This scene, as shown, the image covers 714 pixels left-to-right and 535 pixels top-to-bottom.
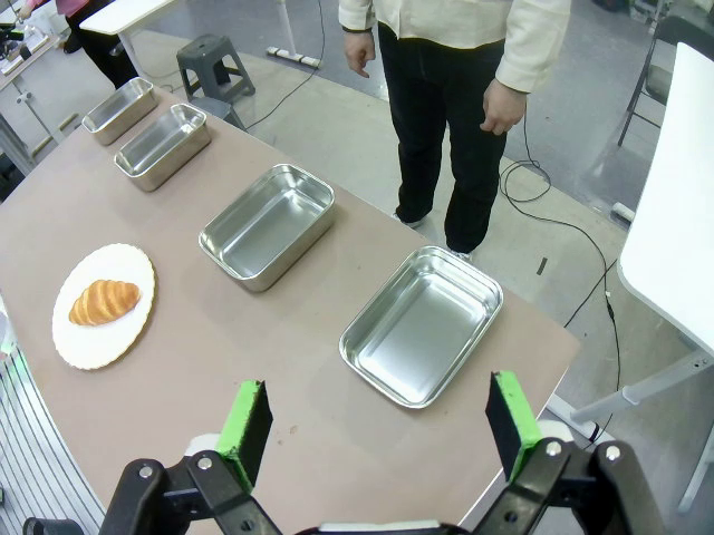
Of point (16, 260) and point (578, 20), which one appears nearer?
point (16, 260)

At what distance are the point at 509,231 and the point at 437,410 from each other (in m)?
1.31

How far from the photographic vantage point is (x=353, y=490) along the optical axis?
0.41 metres

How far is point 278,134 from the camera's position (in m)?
2.07

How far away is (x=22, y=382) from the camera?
51.2 cm

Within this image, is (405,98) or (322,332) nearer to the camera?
(322,332)

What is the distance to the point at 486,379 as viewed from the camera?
462 mm

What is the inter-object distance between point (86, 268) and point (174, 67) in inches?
108.60

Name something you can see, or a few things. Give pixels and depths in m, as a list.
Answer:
- grey stool (211,61): 1.876 m

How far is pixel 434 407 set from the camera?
45.4 cm

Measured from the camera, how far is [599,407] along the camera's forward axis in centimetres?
93.6

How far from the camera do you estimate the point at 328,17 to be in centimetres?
270.7

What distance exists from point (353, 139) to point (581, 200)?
45.75 inches

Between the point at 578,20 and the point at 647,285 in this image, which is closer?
the point at 647,285

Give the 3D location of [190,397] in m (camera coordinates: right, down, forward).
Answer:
(-0.221, 0.161, 0.484)

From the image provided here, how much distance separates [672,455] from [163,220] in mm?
1713

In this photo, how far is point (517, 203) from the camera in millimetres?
1660

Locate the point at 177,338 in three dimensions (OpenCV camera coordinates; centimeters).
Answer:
(-25.4, 8.9, 52.7)
